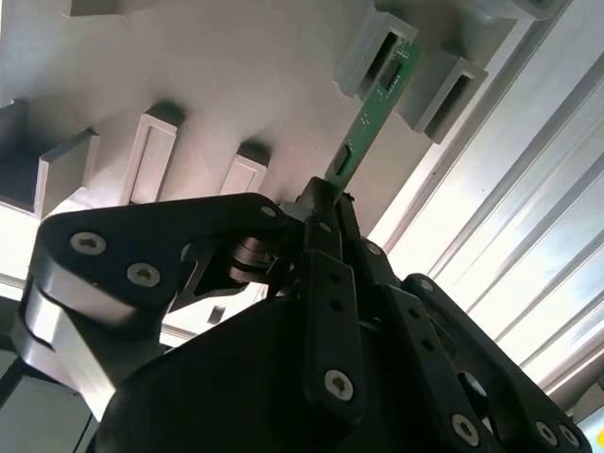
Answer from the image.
Between the spot at (135, 98) and the spot at (57, 219), the object deeper in the scene is the spot at (135, 98).
Between the spot at (75, 335) and the spot at (17, 69), the object deeper in the scene is the spot at (17, 69).
Between the spot at (235, 150) and the spot at (446, 407), the object deeper in the scene is the spot at (235, 150).
The spot at (319, 140) has a depth from the camera of 192 millimetres.
